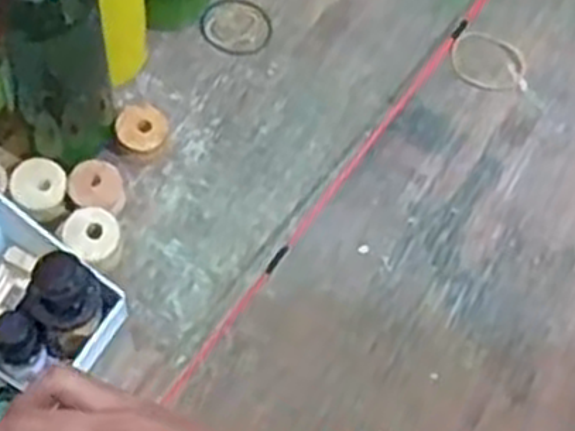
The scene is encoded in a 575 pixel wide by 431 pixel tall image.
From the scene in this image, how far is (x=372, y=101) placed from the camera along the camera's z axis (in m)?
0.71

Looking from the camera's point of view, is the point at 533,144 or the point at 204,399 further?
the point at 533,144

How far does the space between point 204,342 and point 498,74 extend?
0.27 metres

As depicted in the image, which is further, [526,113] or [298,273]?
[526,113]

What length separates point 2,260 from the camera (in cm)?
62.0

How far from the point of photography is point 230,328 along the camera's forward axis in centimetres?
62.9

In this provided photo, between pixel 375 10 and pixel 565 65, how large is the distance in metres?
0.13

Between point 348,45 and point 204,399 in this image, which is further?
point 348,45

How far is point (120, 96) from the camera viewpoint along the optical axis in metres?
0.69

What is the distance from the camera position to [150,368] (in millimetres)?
613

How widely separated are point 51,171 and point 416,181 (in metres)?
0.23

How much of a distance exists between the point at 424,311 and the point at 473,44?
19.4 cm

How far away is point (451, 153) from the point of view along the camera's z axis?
697 millimetres

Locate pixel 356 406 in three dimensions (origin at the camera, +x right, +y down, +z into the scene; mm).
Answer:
(39, 109, 621)

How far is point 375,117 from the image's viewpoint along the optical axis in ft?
2.31

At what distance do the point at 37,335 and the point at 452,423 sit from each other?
0.788 ft

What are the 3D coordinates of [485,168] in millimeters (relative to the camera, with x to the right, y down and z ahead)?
(126, -30, 693)

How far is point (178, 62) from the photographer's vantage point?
70.4cm

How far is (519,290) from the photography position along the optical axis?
66.0cm

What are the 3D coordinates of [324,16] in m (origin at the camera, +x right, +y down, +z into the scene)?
(0.025, -0.137, 0.727)

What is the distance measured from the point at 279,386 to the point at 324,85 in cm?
20.6
